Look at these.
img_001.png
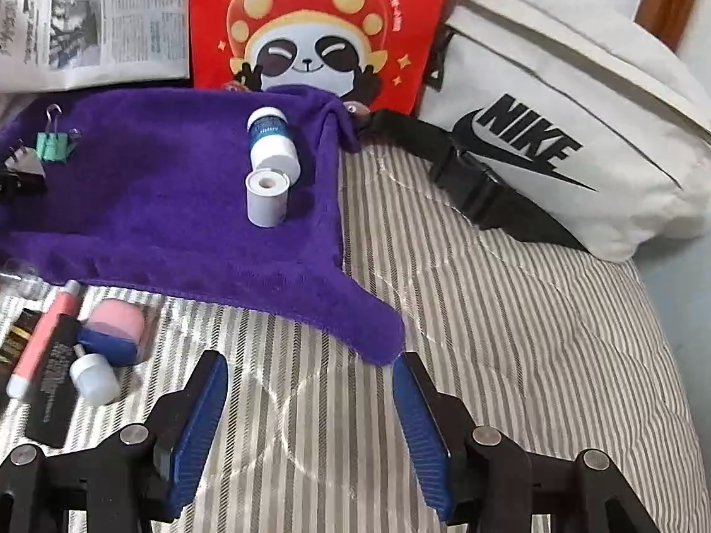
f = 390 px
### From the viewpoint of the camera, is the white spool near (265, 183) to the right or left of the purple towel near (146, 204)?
right

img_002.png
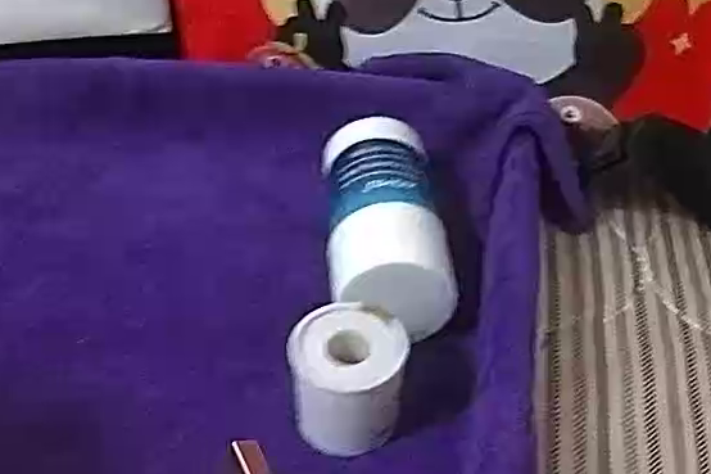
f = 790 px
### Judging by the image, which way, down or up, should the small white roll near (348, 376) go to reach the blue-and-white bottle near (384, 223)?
up

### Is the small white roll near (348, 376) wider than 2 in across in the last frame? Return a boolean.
false

